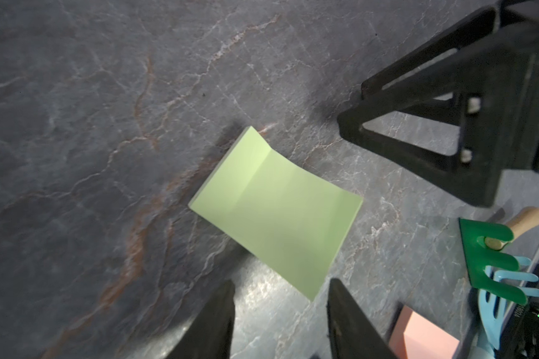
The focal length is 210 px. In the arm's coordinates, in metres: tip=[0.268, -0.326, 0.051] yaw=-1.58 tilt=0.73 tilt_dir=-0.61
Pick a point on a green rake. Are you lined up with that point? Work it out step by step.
Green rake: at (474, 246)
Where the gripper would land if lowered straight down: (252, 269)
Error right in the picture ≈ 0.238 m
Error up in the picture ≈ -0.008 m (measured parallel to the ground, though from here the point appears above the landing spot)
Picture right, in the arm's axes = (cos(yaw), sin(yaw)) = (cos(-1.58), sin(-1.58)) = (-0.009, -1.000)
Picture up, in the arm's axes = (-sin(yaw), cos(yaw)) = (1.000, -0.009)
Move = error right × picture right + error up × picture up = 0.238 × (-0.009, -1.000) + (-0.008) × (1.000, -0.009) = (-0.010, -0.238) m
Goal = tip + move = (0.268, -0.326) + (-0.010, -0.238) = (0.258, -0.564) m
Length of the move = √((-0.010)² + (-0.238)²) = 0.238 m
Lined up (within 0.02 m)? 0.238 ≥ 0.02, so no
